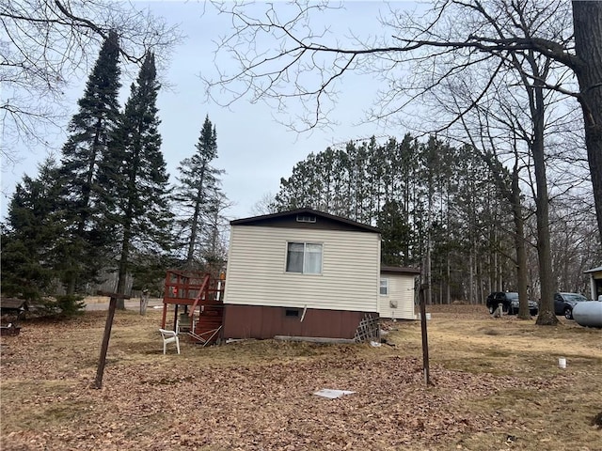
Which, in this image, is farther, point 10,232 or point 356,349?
point 10,232

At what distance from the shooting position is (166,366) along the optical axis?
8.60 metres

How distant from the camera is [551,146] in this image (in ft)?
51.4

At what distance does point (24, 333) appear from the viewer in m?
13.5

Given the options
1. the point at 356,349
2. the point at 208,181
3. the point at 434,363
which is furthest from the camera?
the point at 208,181

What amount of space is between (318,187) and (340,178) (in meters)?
2.22

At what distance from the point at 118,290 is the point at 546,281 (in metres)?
20.2

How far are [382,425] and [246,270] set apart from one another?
25.5 ft

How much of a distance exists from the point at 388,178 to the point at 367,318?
2538 centimetres

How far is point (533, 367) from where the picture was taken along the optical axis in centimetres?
819

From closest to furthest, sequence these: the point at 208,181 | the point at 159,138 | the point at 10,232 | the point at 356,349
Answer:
the point at 356,349 < the point at 10,232 < the point at 159,138 < the point at 208,181

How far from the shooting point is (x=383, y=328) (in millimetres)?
16406

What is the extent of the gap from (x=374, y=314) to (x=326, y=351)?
98.3 inches

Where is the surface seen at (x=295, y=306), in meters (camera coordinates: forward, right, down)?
(11.94, -0.15, 2.32)

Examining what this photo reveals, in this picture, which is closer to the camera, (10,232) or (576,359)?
(576,359)

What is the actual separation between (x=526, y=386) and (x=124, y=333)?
12109mm

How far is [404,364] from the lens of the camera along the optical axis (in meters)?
8.80

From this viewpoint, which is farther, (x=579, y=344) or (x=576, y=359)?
(x=579, y=344)

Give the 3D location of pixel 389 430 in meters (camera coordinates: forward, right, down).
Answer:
(4.59, 0.97, 2.25)

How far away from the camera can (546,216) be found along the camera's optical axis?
17.4m

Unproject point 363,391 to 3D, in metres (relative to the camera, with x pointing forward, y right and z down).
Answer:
(6.53, 0.97, 2.59)

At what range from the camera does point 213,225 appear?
3116 cm

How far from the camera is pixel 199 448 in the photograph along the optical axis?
4141 millimetres
